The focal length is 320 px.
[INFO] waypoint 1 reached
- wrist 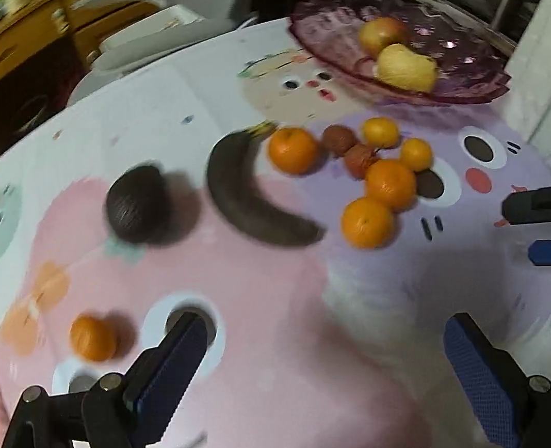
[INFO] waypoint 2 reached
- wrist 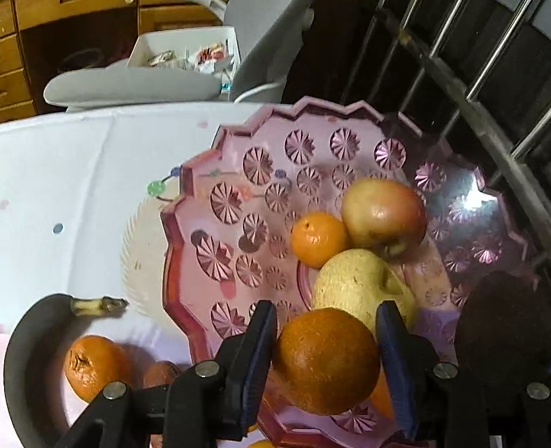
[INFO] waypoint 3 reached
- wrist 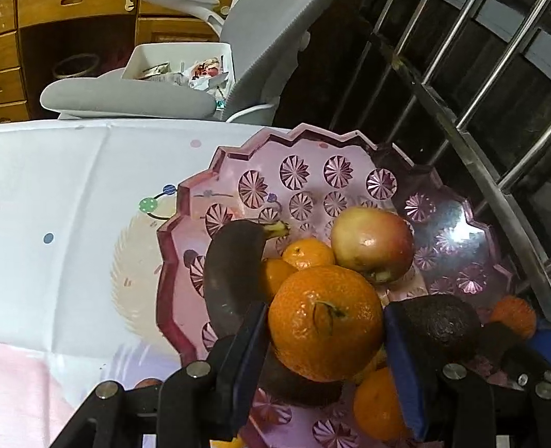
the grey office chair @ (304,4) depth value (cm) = 33.4
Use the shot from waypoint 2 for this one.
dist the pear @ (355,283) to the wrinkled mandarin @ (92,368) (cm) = 16.5
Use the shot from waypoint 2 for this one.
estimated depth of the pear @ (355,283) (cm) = 17.5
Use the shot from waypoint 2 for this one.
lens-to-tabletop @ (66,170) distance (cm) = 26.9
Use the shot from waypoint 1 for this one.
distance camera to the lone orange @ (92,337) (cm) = 19.6
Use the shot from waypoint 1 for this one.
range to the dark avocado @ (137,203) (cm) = 22.4
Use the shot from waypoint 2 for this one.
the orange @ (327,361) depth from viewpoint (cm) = 9.5
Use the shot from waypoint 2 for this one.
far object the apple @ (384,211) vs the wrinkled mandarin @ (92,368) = apple
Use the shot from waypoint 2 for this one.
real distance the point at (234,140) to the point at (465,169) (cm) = 20.4
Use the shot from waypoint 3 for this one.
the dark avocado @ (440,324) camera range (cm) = 17.9
